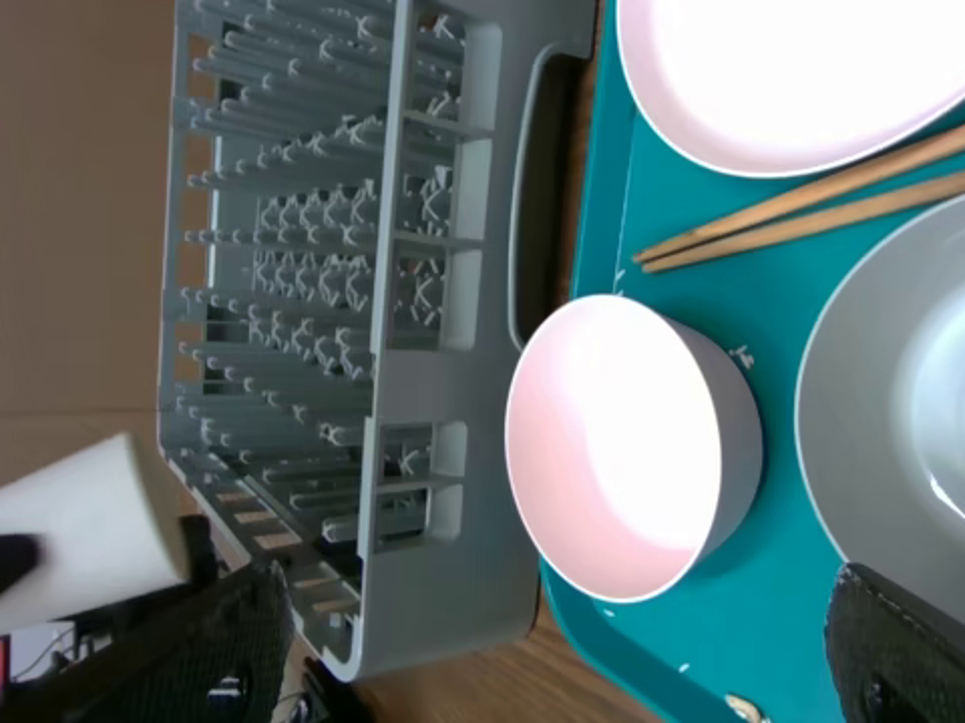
To line the gripper up with the white plate located at (783, 87) in its own frame, it must move sixty-three millimetres up.
The gripper-frame move from the fingertips to the teal tray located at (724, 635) is sixty-nine millimetres right, one hundred forty-five millimetres down and one hundred twenty-six millimetres forward.
Counting only the direction the gripper points, the white plate located at (783, 87) is ahead of the jaw tips by one hundred ninety-two millimetres.
The lateral correction needed for the white plate located at (783, 87) is to the right.
Compared with the jaws, the bowl located at (634, 428) is off to the right.
The approach-axis offset between the TCP and the bowl located at (634, 428) is one hundred eighty-nine millimetres.
